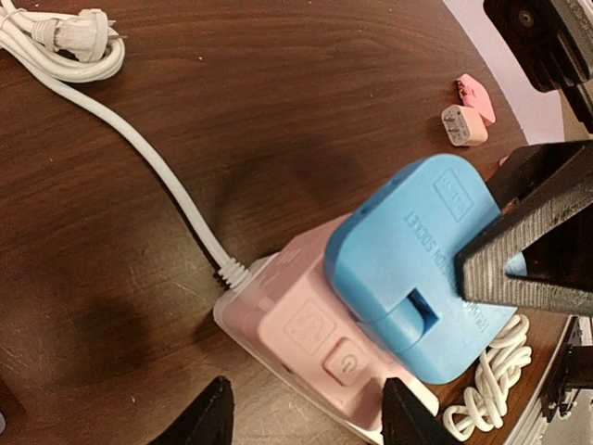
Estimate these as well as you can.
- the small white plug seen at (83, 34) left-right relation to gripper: left
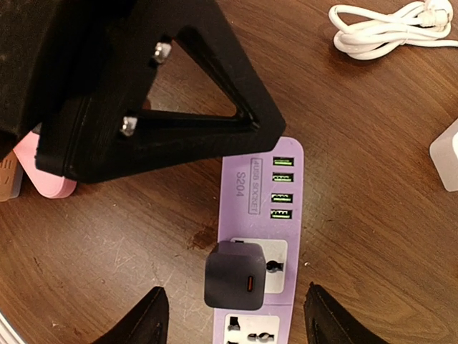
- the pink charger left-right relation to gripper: left
